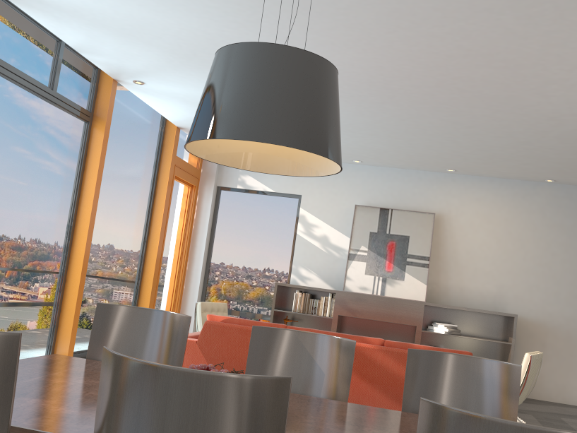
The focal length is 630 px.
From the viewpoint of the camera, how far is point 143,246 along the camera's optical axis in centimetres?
864

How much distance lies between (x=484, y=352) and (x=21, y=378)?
7793mm

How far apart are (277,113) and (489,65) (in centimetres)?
364

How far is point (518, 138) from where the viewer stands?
7.09 meters

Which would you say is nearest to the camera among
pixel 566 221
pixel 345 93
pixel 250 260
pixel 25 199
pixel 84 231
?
pixel 25 199

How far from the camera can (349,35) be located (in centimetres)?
491

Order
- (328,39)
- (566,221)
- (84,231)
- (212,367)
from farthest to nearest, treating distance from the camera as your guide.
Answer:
1. (566,221)
2. (84,231)
3. (328,39)
4. (212,367)

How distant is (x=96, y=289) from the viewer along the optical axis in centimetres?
750

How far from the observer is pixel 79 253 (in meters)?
6.77

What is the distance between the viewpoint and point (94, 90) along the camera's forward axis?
692 centimetres

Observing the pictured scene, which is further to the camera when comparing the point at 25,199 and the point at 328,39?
the point at 25,199

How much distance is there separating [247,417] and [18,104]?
514 centimetres

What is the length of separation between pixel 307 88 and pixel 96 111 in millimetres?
5404

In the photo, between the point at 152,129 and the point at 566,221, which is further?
the point at 566,221

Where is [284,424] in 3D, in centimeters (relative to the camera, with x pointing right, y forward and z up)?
(-1, 143, -48)

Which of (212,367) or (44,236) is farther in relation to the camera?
(44,236)

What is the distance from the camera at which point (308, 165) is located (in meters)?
2.46

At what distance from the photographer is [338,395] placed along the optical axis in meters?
2.74

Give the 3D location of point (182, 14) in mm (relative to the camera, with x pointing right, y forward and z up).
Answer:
(-830, 4949, 1583)

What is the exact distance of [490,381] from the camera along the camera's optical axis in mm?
2685

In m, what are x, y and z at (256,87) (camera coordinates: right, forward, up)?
(-0.10, 2.02, 0.41)

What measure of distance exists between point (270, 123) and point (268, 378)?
0.88m

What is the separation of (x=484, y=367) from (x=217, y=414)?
171 centimetres
